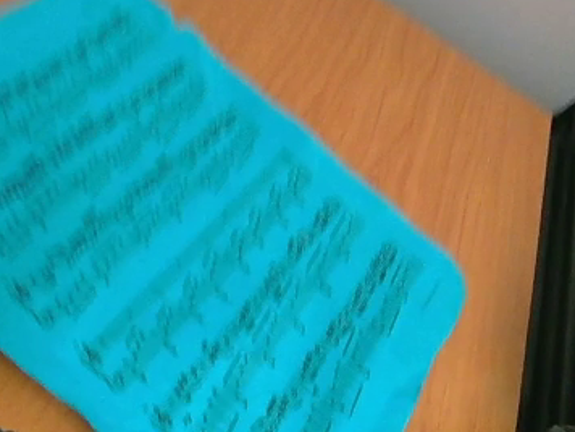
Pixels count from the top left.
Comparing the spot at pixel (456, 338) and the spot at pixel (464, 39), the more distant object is the spot at pixel (464, 39).
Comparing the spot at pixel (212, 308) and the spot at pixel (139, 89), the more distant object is the spot at pixel (139, 89).
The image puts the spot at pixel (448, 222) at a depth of 15.8 inches.
